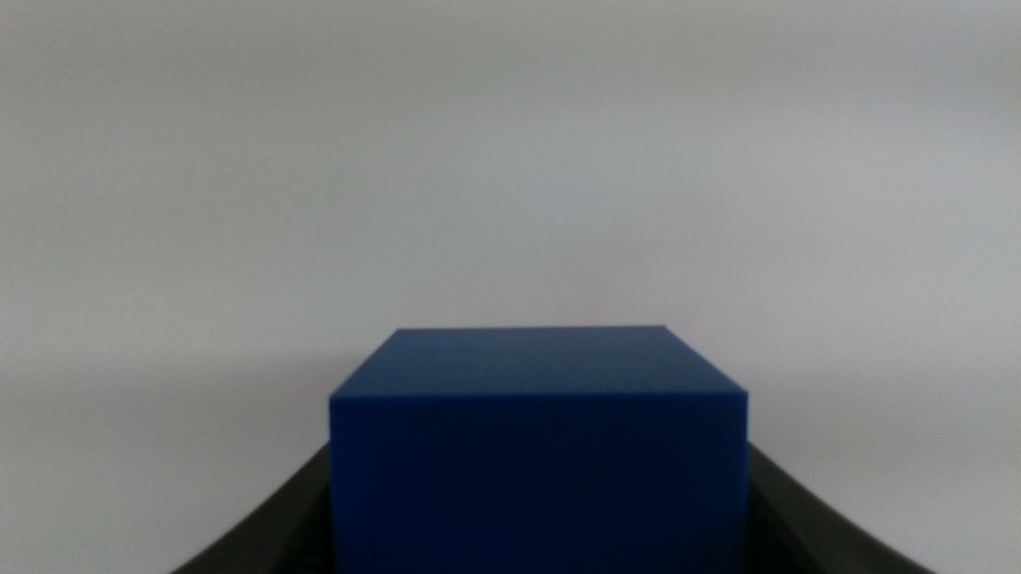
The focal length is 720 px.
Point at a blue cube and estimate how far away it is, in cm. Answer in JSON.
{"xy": [540, 445], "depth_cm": 8.5}
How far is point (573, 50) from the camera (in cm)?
18.6
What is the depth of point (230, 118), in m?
0.190
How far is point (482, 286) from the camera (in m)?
0.191
